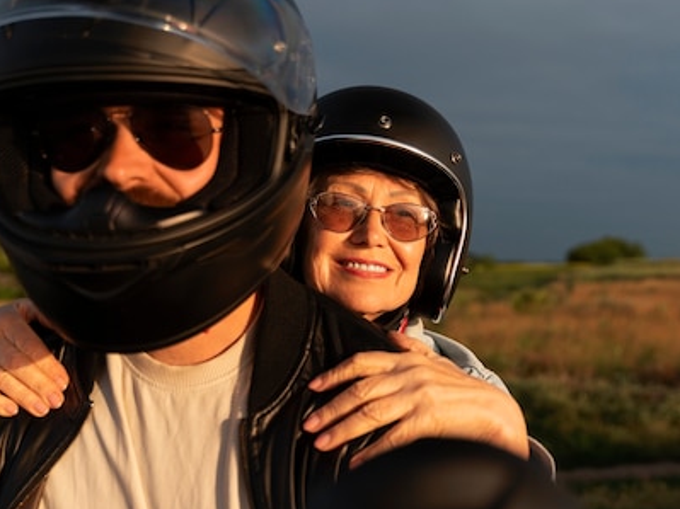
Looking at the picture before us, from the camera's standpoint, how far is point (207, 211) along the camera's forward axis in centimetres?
160

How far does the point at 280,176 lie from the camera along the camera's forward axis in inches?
66.6

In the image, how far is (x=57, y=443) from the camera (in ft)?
5.71

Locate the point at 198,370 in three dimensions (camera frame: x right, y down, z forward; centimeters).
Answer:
(-24, 20, 175)

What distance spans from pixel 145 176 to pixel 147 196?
0.04 m

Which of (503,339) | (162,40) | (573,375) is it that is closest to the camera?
(162,40)

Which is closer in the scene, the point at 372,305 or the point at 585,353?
the point at 372,305

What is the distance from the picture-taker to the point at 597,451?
11.3 metres

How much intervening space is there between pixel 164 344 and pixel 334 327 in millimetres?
343

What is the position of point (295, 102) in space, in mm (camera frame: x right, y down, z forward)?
(-74, -253, 1709)

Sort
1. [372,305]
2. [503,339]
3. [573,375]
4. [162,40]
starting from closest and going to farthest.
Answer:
[162,40] → [372,305] → [573,375] → [503,339]

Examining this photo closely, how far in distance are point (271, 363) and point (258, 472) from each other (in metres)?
0.19

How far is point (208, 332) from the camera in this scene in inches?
69.3

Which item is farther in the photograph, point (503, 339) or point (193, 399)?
point (503, 339)

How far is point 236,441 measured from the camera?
1.68 m

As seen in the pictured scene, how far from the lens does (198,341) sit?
176 cm

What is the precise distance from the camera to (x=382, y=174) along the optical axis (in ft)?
10.6

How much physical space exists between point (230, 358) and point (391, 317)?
1.46 metres

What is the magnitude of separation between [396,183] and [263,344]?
158cm

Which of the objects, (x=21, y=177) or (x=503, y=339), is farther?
(x=503, y=339)

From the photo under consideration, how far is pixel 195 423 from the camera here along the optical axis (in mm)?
1716

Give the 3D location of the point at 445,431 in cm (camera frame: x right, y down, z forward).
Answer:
(16, 27, 157)

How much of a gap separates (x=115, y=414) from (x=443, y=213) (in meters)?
1.86
